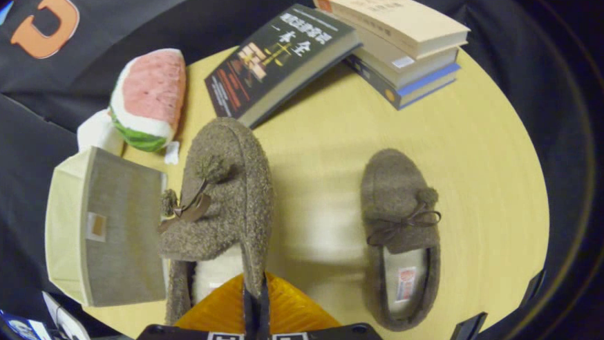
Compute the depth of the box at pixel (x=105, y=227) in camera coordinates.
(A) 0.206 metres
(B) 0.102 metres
A
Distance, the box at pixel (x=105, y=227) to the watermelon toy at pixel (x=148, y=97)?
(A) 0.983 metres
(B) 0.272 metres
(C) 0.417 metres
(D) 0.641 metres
B
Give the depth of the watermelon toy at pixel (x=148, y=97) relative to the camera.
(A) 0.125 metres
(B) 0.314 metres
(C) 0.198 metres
B
